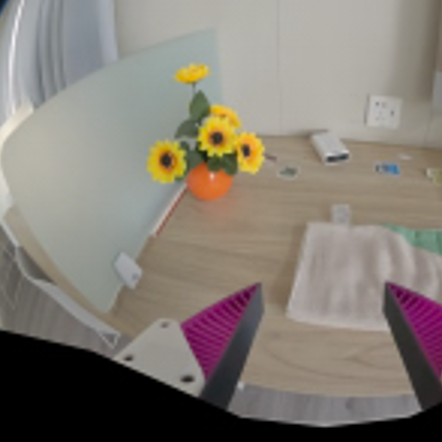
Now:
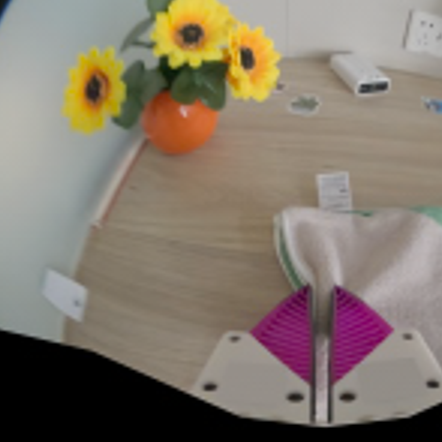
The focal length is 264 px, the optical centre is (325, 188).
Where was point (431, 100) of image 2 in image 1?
[382, 164]
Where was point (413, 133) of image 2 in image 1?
[358, 189]
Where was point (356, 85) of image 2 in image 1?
[324, 157]
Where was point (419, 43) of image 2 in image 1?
[377, 119]
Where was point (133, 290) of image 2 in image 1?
[175, 271]
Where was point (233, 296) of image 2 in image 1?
[233, 274]
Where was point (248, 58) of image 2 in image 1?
[247, 151]
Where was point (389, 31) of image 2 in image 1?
[353, 113]
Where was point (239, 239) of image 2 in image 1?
[240, 247]
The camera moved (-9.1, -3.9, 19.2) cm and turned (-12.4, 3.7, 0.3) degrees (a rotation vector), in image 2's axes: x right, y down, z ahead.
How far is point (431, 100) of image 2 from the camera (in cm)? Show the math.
Same point in image 1: (382, 164)
Lens distortion: too large to triangulate
Depth by eye ≈ 43.0 cm
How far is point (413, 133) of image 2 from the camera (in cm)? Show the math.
Same point in image 1: (358, 189)
Lens distortion: too large to triangulate
Depth by eye ≈ 36.1 cm
